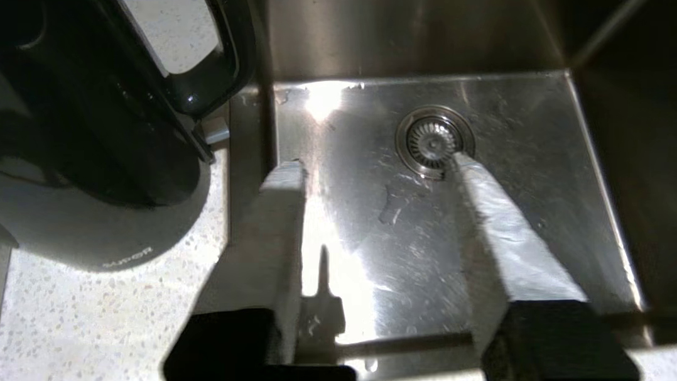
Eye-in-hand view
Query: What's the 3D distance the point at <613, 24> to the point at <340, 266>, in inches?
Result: Roughly 18 inches in a straight line.
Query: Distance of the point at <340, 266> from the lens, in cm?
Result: Around 53 centimetres.
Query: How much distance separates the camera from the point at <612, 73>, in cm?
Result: Estimated at 54 centimetres.
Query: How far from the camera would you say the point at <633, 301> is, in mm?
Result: The camera is 523 millimetres from the point at <633, 301>.
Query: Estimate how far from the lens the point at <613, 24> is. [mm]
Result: That's 519 millimetres.
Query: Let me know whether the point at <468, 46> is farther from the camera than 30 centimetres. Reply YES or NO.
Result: YES.
